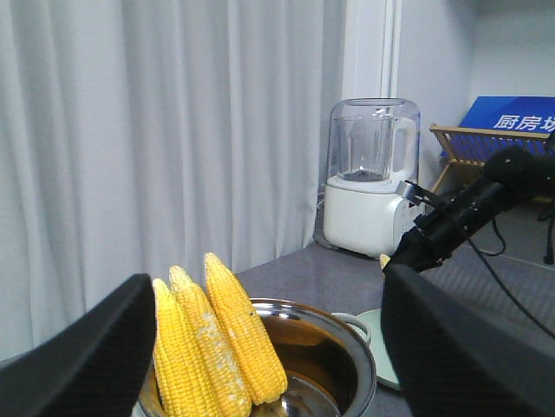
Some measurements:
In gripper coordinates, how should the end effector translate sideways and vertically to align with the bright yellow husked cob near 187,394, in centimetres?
The gripper should go 7.1 centimetres to the left and 25.9 centimetres down.
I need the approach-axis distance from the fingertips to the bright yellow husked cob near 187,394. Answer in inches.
That'd be 8.2 inches.
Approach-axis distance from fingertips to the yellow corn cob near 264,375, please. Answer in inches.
That'd be 10.4 inches.
